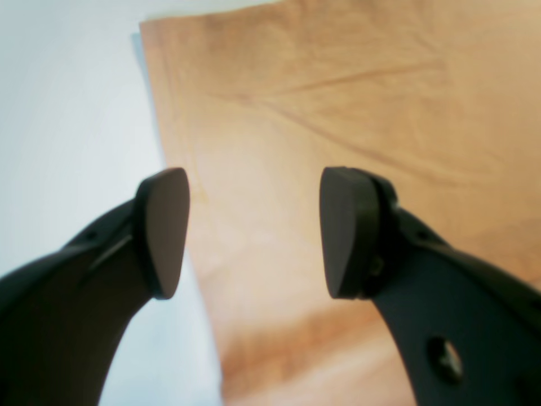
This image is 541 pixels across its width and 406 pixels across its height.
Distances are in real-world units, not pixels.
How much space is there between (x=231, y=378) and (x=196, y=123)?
16.6cm

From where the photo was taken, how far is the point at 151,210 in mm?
84

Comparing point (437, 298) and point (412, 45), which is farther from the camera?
point (412, 45)

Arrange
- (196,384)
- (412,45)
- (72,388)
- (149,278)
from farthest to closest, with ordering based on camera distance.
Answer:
(412,45) → (196,384) → (149,278) → (72,388)

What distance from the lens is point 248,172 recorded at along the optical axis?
20.9 cm

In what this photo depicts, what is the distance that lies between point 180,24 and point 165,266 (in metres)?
0.213

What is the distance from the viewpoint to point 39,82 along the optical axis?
218mm

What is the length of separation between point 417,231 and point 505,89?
228 millimetres

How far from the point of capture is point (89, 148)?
208 millimetres

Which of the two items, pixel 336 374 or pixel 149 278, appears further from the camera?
pixel 336 374

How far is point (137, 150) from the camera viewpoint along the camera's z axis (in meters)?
0.209

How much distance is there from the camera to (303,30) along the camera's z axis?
23.5 cm

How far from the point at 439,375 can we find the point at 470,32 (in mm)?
274

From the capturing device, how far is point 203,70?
0.224 m

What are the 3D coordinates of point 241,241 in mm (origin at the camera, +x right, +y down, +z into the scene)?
(-19, 25, 198)

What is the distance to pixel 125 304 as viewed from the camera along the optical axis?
81mm

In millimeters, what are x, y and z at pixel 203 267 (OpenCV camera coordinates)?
(-43, 41, 193)

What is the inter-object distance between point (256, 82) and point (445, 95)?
0.459 feet

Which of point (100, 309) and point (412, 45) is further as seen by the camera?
point (412, 45)

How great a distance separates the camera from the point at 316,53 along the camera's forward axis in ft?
0.759

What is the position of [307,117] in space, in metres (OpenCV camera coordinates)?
(0.026, -0.061, 0.219)

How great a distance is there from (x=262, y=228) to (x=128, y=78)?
14.7cm

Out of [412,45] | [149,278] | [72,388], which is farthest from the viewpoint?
[412,45]
